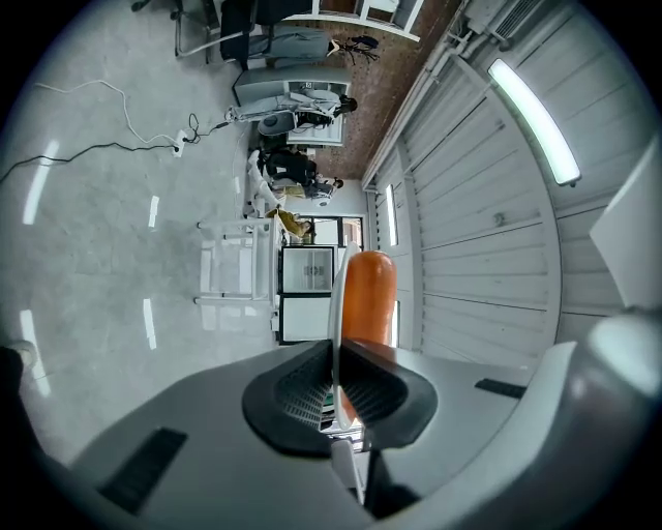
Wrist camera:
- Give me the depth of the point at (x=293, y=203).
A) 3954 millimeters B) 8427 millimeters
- A
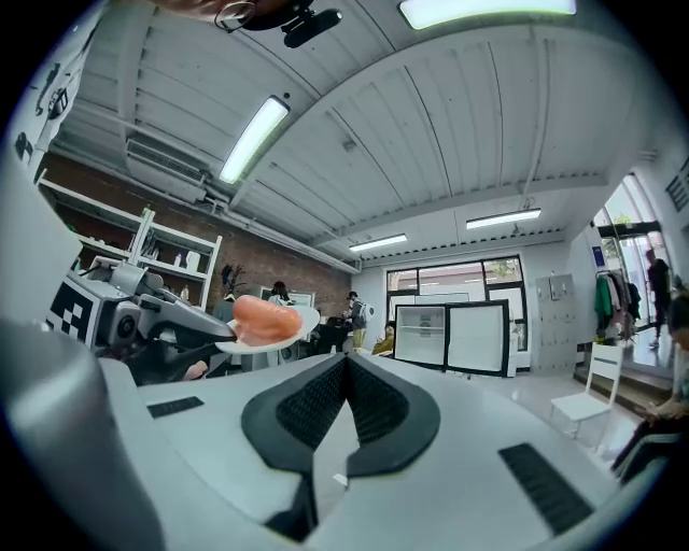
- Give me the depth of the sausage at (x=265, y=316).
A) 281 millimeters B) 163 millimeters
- B
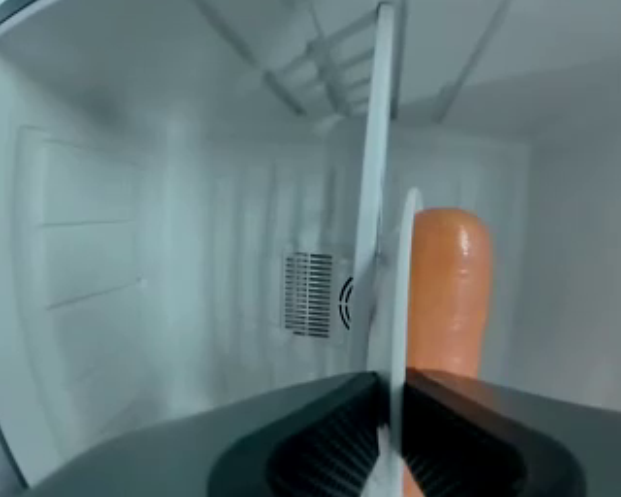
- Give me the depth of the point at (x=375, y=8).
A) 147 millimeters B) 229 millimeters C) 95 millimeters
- C
